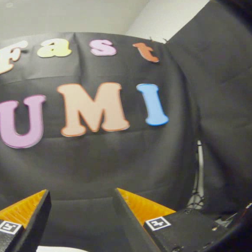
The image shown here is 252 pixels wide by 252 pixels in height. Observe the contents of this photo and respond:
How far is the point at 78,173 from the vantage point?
0.57m

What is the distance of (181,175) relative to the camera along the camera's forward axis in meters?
0.80

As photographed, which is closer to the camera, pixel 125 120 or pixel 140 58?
pixel 125 120

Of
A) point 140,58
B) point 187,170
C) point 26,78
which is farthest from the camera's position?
point 140,58

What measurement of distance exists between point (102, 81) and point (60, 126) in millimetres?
393

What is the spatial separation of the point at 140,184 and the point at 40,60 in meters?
1.07

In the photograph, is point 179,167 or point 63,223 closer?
point 63,223

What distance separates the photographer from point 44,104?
2.054 feet

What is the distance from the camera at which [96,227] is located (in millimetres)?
497

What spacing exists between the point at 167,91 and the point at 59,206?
103.1 centimetres

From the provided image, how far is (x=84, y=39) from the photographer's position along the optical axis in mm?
887

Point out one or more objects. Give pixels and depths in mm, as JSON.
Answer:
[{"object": "black cloth wall", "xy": [80, 163], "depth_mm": 589}]

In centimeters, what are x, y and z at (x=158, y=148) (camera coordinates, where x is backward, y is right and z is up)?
(-77.3, 19.0, -13.9)

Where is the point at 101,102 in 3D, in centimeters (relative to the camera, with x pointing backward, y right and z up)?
(-73.6, -12.9, 14.5)

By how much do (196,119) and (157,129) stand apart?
1.450ft

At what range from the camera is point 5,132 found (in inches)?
19.94

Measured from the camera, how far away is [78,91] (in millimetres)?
711

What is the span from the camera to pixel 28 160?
50.6 centimetres
